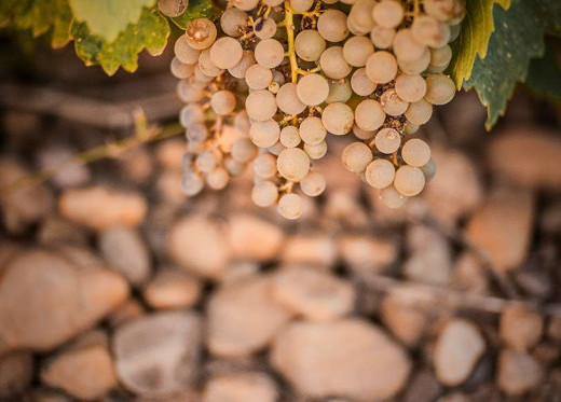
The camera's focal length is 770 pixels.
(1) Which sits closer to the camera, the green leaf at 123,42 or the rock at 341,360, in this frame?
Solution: The green leaf, it seems.
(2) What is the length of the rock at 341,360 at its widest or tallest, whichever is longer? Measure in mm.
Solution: around 118 mm
